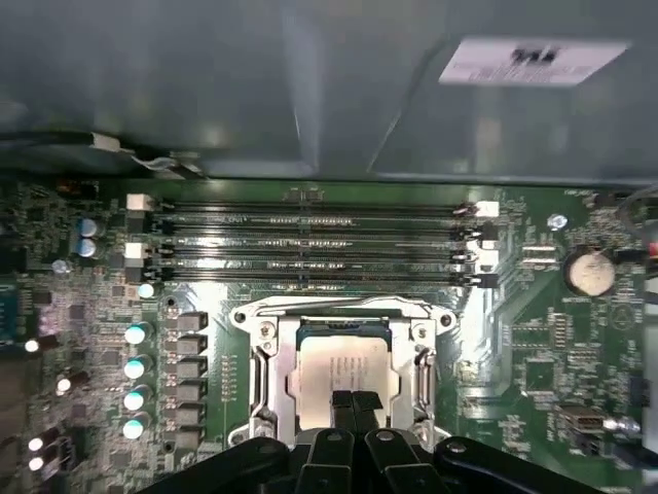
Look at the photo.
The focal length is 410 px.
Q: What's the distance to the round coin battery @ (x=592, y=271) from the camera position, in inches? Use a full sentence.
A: The z-distance from the camera to the round coin battery @ (x=592, y=271) is 7.3 inches.
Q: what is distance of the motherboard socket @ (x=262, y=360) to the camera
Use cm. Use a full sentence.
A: From where the picture was taken, the motherboard socket @ (x=262, y=360) is about 18.4 centimetres away.
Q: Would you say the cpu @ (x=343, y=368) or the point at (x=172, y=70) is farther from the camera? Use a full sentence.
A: Between the point at (x=172, y=70) and the cpu @ (x=343, y=368), the one that lies farther from the camera is the cpu @ (x=343, y=368).
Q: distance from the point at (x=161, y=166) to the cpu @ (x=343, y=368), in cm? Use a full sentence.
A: The direct distance between the point at (x=161, y=166) and the cpu @ (x=343, y=368) works out to 11.8 centimetres.
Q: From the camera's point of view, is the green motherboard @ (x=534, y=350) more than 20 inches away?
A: no
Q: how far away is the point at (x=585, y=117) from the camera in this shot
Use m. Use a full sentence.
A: In camera coordinates, the point at (x=585, y=117) has a depth of 0.108 metres.
